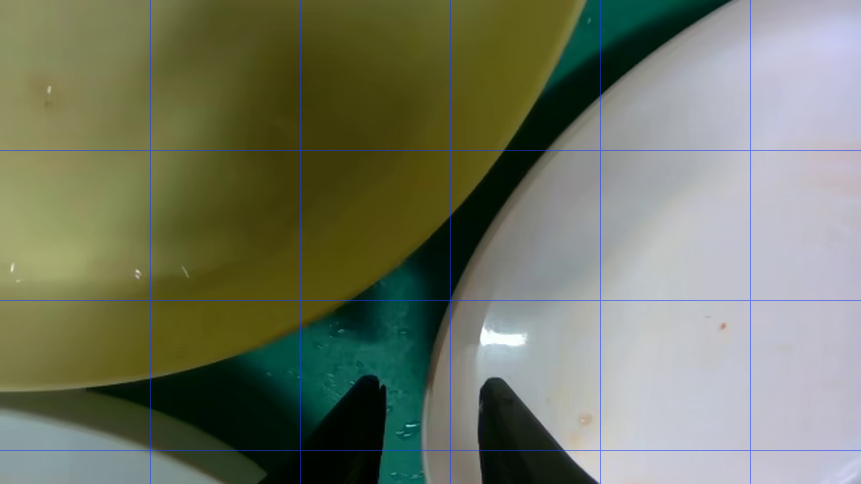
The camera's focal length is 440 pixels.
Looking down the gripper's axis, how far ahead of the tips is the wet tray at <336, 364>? 1.5 centimeters
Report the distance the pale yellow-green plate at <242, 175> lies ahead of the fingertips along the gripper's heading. 1.6 centimeters
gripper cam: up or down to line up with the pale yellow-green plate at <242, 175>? up
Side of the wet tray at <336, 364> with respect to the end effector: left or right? left
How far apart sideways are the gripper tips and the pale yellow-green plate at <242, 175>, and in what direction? 3.8 centimeters left
